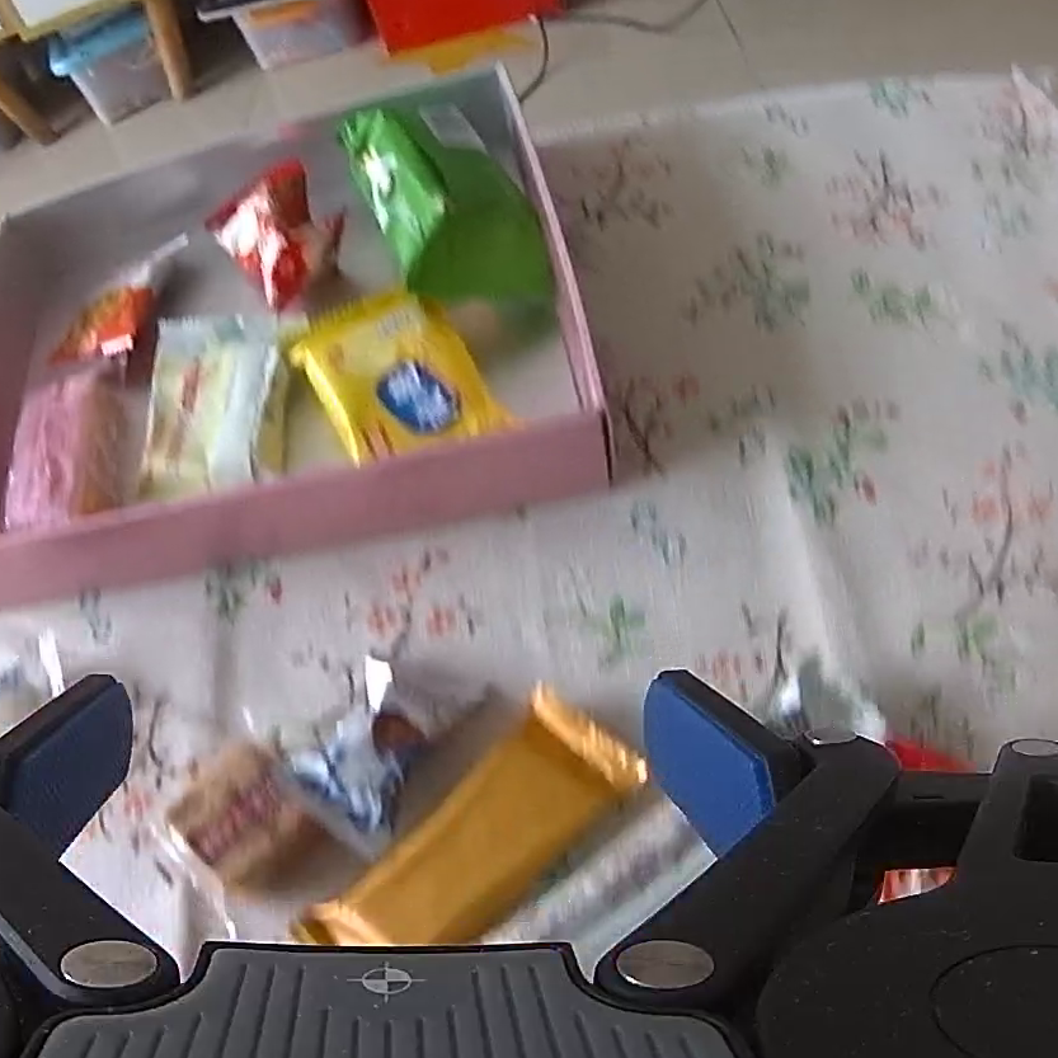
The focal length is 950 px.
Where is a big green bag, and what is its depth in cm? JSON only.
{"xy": [461, 226], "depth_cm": 33.6}
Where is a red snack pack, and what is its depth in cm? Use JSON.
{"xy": [263, 226], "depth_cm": 38.8}
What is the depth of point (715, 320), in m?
0.335
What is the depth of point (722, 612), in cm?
27.4
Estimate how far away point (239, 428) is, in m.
0.343
